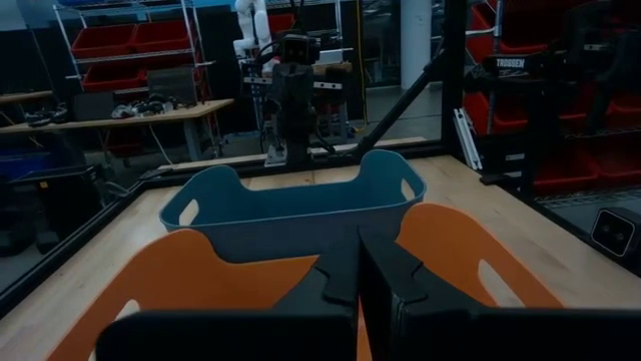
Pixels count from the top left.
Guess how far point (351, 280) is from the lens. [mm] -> 68 millimetres
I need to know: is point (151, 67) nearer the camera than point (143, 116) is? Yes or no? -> no
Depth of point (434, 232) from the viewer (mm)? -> 284 millimetres
